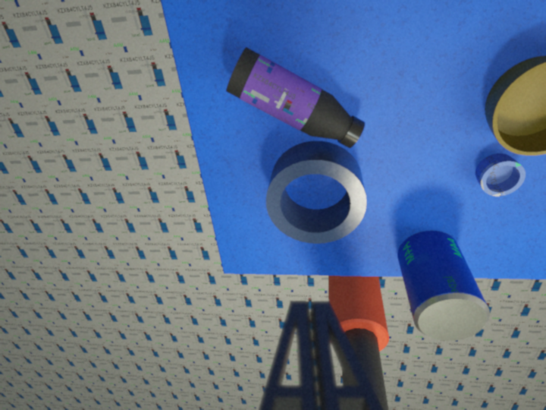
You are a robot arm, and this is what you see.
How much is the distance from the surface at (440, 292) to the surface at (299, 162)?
8 inches
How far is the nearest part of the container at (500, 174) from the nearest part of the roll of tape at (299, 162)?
5 inches
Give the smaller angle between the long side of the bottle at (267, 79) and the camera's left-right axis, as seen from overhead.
26 deg
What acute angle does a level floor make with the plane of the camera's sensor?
34 deg
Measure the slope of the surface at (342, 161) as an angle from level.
90 deg
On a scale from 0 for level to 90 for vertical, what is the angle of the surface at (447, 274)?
90 deg
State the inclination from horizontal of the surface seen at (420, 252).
90 deg
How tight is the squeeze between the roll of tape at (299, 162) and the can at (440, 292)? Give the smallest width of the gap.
3 inches
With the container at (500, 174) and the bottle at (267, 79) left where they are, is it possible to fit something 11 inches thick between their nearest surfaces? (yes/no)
no
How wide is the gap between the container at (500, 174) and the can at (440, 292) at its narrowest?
3 inches
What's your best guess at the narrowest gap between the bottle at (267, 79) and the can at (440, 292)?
6 inches
